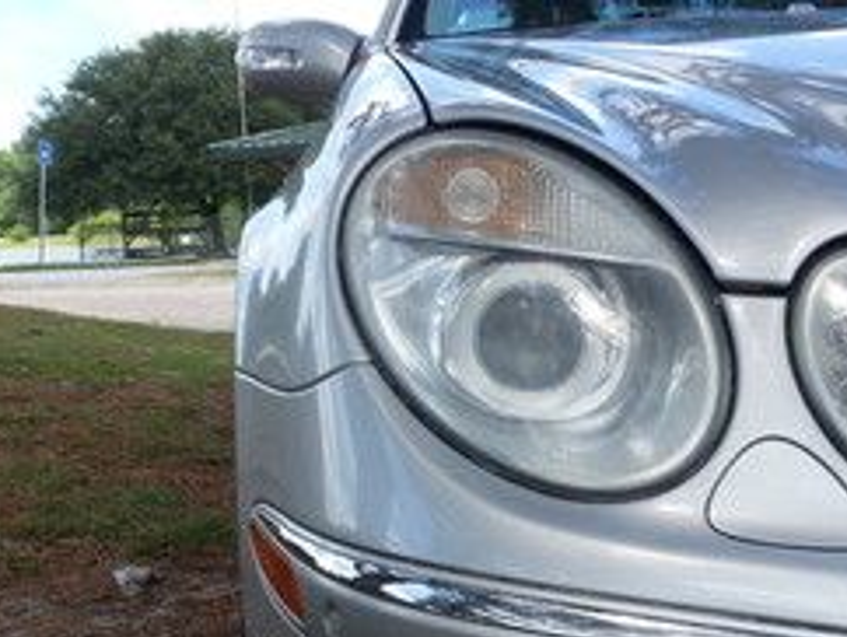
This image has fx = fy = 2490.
<question>From end to end, how long is the headlight housing at <537, 313> (m)? Reply in plain English.</question>
<answer>Maybe 0.29 meters.</answer>
<question>Measure the width of the headlight housing at <537, 313> from the image. (in m) Reply in plain English.</question>
<answer>Best guess: 0.20 meters.</answer>
<question>Find the distance between the headlight housing at <537, 313> and the camera. (in m) Reply in plain English.</question>
<answer>About 1.66 meters.</answer>
